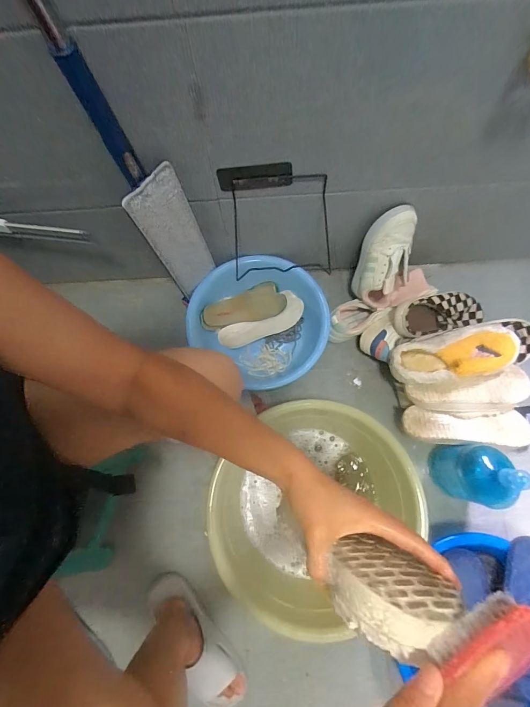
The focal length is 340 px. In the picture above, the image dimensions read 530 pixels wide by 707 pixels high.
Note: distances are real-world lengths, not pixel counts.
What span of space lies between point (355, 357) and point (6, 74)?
2.648ft

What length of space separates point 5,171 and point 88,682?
2.657 feet

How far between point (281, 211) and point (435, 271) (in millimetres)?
484

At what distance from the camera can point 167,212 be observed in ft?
1.958

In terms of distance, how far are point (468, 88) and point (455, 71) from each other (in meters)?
0.037

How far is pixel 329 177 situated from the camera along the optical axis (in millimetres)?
615

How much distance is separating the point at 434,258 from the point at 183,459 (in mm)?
812

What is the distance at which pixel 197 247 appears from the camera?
2.370ft

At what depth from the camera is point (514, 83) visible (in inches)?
18.80

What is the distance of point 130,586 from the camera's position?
2.339 ft

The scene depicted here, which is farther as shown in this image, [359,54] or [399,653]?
[359,54]

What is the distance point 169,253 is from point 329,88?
1.266 ft

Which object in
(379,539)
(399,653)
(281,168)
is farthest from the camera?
(281,168)

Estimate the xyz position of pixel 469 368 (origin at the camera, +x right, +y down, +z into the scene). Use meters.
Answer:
(0.395, 0.029, 0.655)

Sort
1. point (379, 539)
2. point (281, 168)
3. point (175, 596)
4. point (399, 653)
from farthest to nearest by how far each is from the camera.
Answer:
point (175, 596) → point (281, 168) → point (379, 539) → point (399, 653)

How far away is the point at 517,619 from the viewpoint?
22.3 cm

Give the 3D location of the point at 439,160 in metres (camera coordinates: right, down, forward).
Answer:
(0.310, -0.342, 0.601)

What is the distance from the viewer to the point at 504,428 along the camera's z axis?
692 mm

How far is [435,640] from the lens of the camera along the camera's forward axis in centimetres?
23.3

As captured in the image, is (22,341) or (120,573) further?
(120,573)

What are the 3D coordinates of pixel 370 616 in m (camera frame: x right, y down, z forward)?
(0.077, 0.191, 0.246)

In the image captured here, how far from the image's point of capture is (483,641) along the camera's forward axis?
0.221 meters
